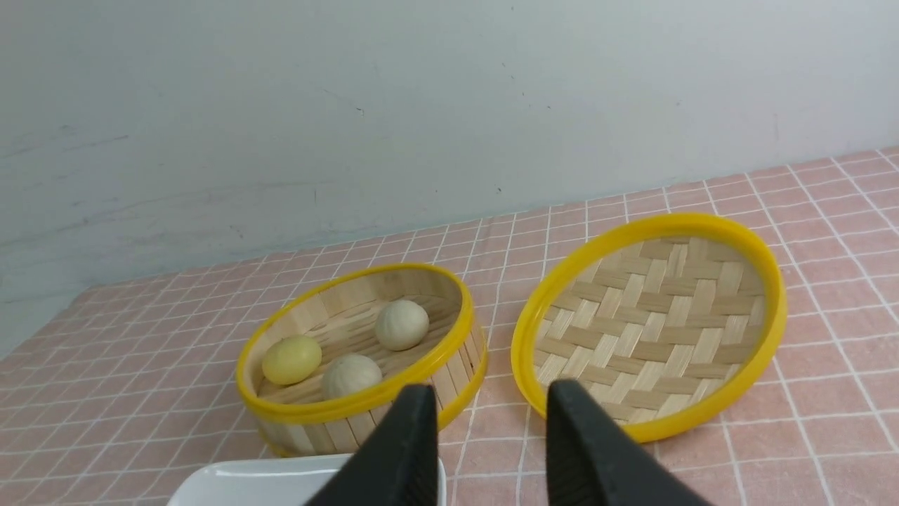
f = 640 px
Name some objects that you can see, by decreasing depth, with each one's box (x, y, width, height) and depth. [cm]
- round wooden basket: [236, 264, 251, 192]; 69.8 cm
- white ball: [375, 299, 55, 52]; 59.1 cm
- yellow ball: [262, 335, 60, 51]; 58.9 cm
- yellow rimmed woven basket: [511, 214, 276, 229]; 53.1 cm
- white ball: [322, 353, 61, 46]; 53.0 cm

